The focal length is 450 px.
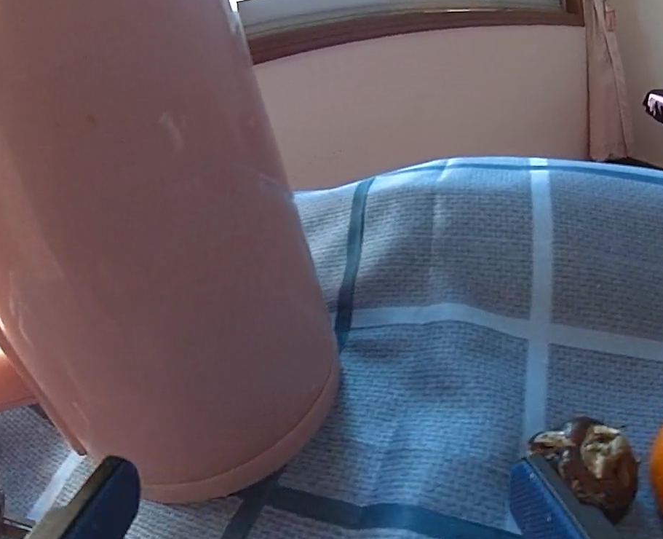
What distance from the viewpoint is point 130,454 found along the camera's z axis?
0.148m

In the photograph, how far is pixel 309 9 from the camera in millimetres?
977

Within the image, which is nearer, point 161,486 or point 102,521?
point 102,521

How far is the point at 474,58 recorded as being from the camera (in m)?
1.298

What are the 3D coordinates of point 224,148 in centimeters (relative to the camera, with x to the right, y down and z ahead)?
(-3.3, -3.9, 13.5)

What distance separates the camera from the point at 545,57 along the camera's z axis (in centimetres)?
154.7

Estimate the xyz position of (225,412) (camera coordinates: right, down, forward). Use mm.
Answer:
(-38, 50, 150)

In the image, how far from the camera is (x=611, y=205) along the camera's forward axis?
0.663 feet

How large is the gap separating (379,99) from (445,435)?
110.0 cm

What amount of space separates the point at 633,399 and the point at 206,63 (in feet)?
0.696

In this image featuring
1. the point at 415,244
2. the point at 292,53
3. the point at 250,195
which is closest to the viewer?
the point at 250,195

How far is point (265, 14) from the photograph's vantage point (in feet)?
2.997

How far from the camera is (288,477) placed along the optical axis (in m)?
0.164

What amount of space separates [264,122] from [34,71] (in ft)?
0.292

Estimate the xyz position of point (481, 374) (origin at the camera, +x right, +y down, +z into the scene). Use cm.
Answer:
(6.6, 4.4, 18.3)

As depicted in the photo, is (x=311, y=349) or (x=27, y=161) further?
(x=311, y=349)

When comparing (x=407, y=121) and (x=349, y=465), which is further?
(x=407, y=121)

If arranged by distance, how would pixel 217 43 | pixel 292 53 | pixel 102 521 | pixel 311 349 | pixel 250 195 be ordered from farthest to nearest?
pixel 292 53
pixel 311 349
pixel 250 195
pixel 217 43
pixel 102 521

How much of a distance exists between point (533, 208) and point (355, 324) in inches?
4.43

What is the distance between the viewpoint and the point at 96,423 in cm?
14.2

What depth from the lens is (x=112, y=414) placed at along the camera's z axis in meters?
0.138

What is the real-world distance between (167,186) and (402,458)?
0.416 feet

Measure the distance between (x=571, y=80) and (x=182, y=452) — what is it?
2.179 m
